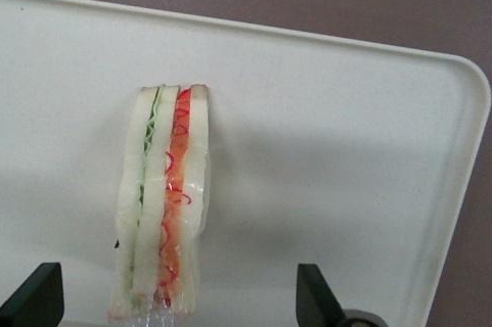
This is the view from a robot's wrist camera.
How far should you strafe to line up with the tray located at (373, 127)? Measure in cm. Roughly is fine. Say it as you would aloud.
right thirteen centimetres
In this wrist-cam shot, is the sandwich on the left or the right side of the fingers?
left
How far must I push the gripper forward so the fingertips line up with the sandwich? Measure in cm. Roughly is fine. Say it as you would aloud.
six centimetres
Find the gripper-frame vertical offset from the pointing axis to the tray. Measure in cm. Roughly is fine. Say it as you would aloud.
up four centimetres
From the camera, how far is the tray? Measure in cm. Roughly is fine. Say it as you would aloud.
twenty-eight centimetres
